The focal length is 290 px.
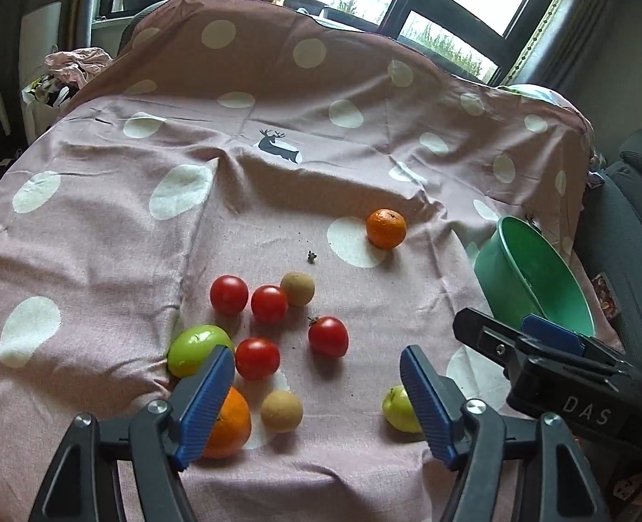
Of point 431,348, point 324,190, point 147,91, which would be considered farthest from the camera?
point 147,91

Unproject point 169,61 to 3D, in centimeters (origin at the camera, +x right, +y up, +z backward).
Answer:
(-29.3, 39.4, -39.1)

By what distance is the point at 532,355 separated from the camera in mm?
85

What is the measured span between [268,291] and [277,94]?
16.63 inches

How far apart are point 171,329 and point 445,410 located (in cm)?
14.9

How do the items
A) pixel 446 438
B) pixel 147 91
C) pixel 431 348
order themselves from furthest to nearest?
pixel 147 91 > pixel 431 348 > pixel 446 438

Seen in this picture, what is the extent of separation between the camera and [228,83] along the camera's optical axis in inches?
17.26

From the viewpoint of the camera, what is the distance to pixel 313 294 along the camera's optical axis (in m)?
0.22

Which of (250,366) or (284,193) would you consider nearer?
(250,366)

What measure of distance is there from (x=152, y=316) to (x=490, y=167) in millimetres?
674

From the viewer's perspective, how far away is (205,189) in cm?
22.9

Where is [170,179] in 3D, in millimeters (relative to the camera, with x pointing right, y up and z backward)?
(-143, 80, -237)

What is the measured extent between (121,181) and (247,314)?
0.20 meters

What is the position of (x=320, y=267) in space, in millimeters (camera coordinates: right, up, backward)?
(-1, -6, -257)

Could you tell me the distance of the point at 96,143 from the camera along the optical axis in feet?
0.84

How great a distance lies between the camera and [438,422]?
7.1 cm

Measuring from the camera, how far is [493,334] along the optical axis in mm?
111

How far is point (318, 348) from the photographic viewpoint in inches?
7.46

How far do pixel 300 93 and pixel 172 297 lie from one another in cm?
45.4

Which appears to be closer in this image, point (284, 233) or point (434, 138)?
point (284, 233)

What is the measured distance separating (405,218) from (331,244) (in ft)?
0.36

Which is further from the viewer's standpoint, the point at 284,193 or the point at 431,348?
the point at 284,193

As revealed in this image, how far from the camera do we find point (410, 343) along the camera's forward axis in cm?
23.1
